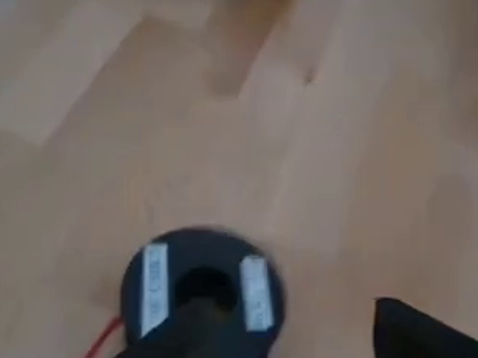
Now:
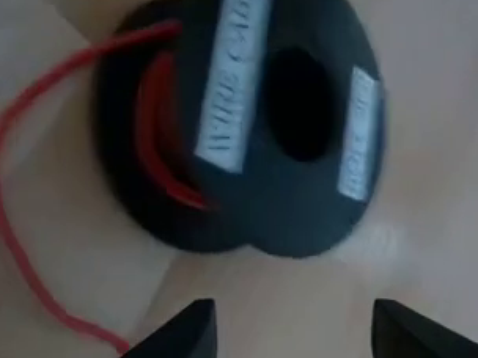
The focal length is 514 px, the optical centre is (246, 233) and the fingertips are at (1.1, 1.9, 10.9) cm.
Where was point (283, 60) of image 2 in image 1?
[187, 277]
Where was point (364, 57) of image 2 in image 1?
[247, 251]
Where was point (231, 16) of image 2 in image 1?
[149, 274]
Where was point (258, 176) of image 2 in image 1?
[194, 331]
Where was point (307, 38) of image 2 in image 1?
[199, 261]
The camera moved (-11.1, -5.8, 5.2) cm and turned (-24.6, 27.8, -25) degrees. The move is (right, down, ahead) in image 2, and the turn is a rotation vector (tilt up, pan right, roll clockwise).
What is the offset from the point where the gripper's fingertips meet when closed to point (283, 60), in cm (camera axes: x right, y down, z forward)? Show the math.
In image 1: (187, 277)
Lens distortion: small
Corrected for the turn = (187, 277) rotated by (24.6, -27.8, 25) degrees = (-78, -70)
Parallax in x = -78 - 283 = -361 px
Pixels from centre = -78 - 246 = -324 px
Depth = (focal length * move right - pixels from centre * move ahead) / parallax = (514 * (-11.1) - (-324) * 5.2) / (-361) = (-5705.4 - (-1684.8)) / (-361) = -4020.6 / (-361) = 11.1 cm
Right of the camera = (x - centre x) * depth / focal length = (283 - 246) * 11.1 / 514 = 0.8 cm
Down from the camera = (y - centre y) * depth / focal length = (60 - 233) * 11.1 / 514 = -3.7 cm
From the fingertips = (right, down, depth) - fingertips = (0.8, -3.7, 11.1) - (1.1, 1.9, 10.9) = (-0.3, -5.6, 0.2) cm
Between the fingers? no
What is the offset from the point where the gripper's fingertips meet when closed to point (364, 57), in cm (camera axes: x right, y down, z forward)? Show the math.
In image 1: (247, 251)
Lens distortion: small
Corrected for the turn = (247, 251) rotated by (24.6, -27.8, 25) degrees = (15, -57)
Parallax in x = 15 - 364 = -349 px
Pixels from centre = 15 - 246 = -231 px
Depth = (focal length * move right - pixels from centre * move ahead) / parallax = (514 * (-11.1) - (-231) * 5.2) / (-349) = (-5705.4 - (-1201.2)) / (-349) = -4504.2 / (-349) = 12.9 cm
Right of the camera = (x - centre x) * depth / focal length = (364 - 246) * 12.9 / 514 = 3.0 cm
Down from the camera = (y - centre y) * depth / focal length = (57 - 233) * 12.9 / 514 = -4.4 cm
From the fingertips = (right, down, depth) - fingertips = (3.0, -4.4, 12.9) - (1.1, 1.9, 10.9) = (1.9, -6.3, 2.0) cm
Between the fingers? no
